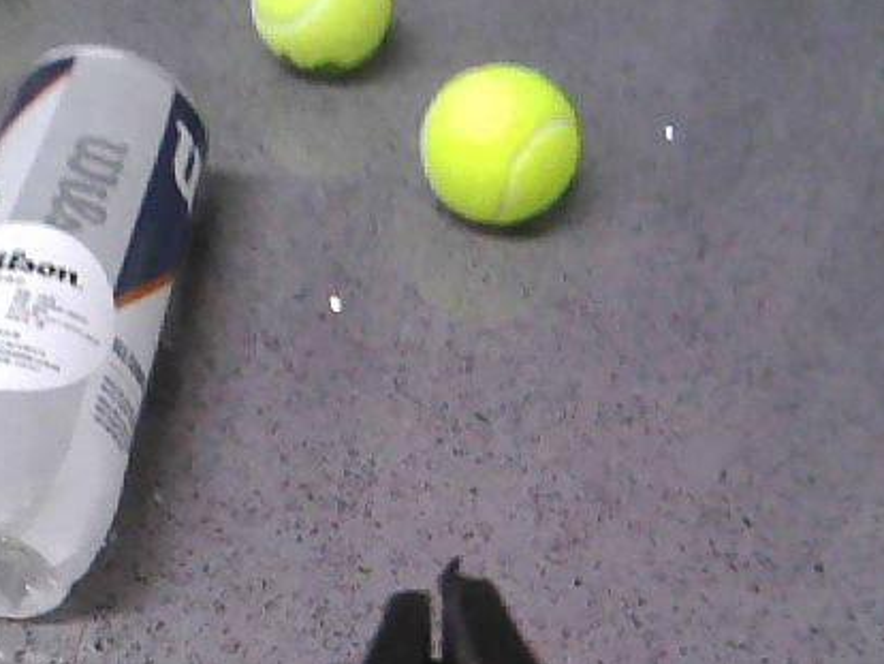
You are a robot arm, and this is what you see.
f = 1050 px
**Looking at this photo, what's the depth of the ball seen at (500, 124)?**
approx. 16.5 inches

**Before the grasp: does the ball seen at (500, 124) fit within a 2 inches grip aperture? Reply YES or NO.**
NO

